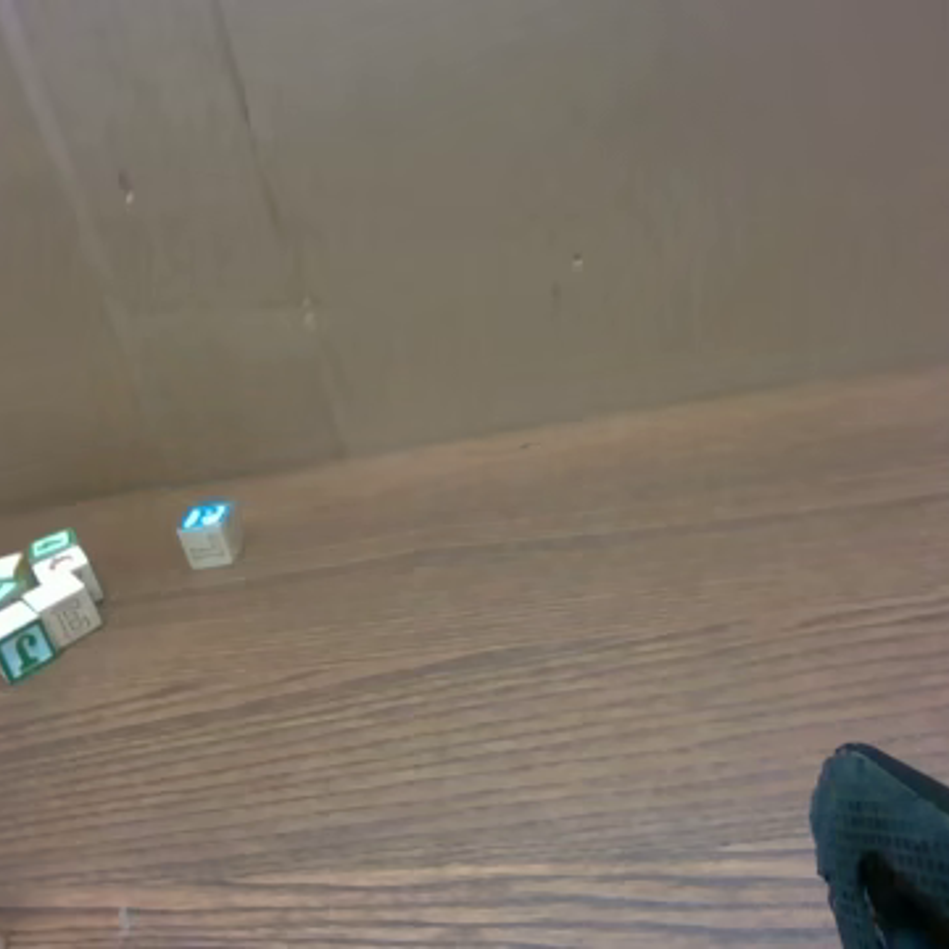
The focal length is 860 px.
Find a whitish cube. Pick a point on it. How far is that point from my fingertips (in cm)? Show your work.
Where the fingertips would meet: pixel (404, 785), depth ≈ 9.5 cm
Whitish cube: pixel (212, 531), depth ≈ 53.6 cm
Ahead = object depth − fingertip depth = 53.6 − 9.5 = 44.1 cm
Right of the fingertips ≈ -12.1 cm
Down from the fingertips ≈ 0.3 cm
Straight-line distance = √(ahead² + right² + down²) = √(44.1² + (-12.1)² + 0.3²) = 45.7 cm
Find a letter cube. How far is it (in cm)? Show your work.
Position in the image: (25, 649)
Edges: (0, 613), (35, 672)
Apparent size = √((35 − 0)² + (672 − 613)²) = 69 px
Physical size ≈ 3.9 cm
Depth = focal length × physical size / apparent size = 860 × 3.9 / 69 = 48.6 cm
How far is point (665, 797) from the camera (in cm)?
31.0
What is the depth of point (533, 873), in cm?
29.5
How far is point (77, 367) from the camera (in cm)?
66.2
